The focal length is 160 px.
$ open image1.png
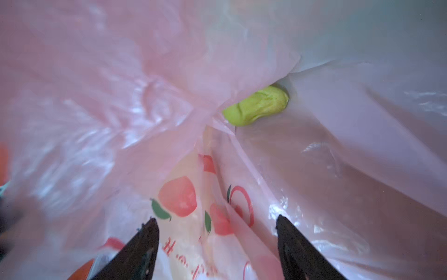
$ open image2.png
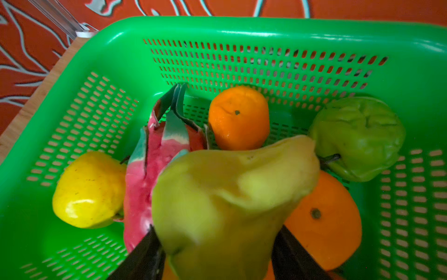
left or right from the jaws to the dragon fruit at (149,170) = Left.
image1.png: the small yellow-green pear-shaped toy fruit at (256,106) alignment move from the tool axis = Right 5.2 cm; up 2.7 cm.
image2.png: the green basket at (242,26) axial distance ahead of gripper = 11.2 cm.
